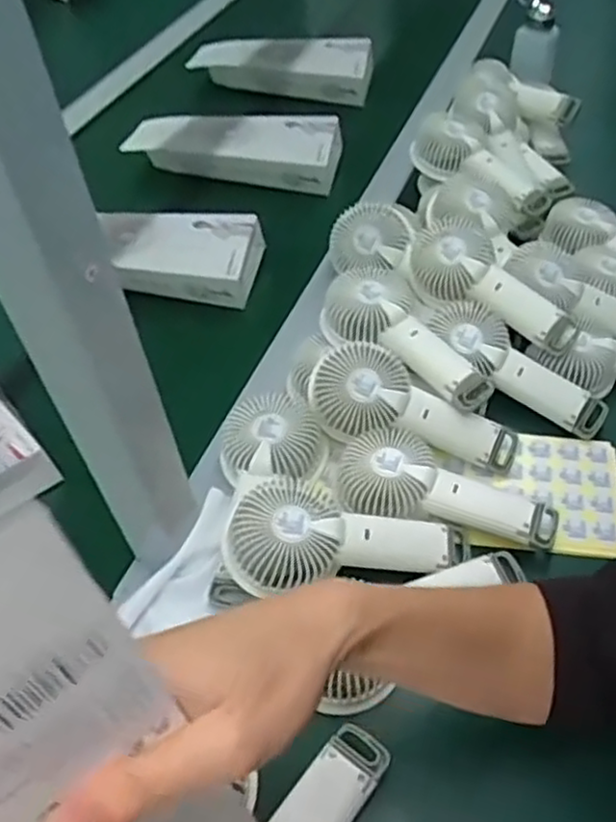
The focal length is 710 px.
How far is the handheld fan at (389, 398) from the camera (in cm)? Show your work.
Opposite edges: (306, 393), (516, 435)
True size ≈ 18.7 cm
Apparent size = √((516 - 306)² + (435 - 393)²) = 214 px
Distance from the camera = focal length × true size / apparent size = 710 × 18.7 / 214 = 62.0 cm
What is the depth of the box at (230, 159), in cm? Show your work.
Opposite edges: (118, 149), (342, 149)
True size ≈ 27.9 cm
Apparent size = 342 - 118 = 224 px
Distance from the camera = focal length × true size / apparent size = 710 × 27.9 / 224 = 88.4 cm
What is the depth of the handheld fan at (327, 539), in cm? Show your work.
Opposite edges: (223, 565), (456, 531)
True size ≈ 18.1 cm
Apparent size = √((456 - 223)² + (565 - 531)²) = 235 px
Distance from the camera = focal length × true size / apparent size = 710 × 18.1 / 235 = 54.7 cm
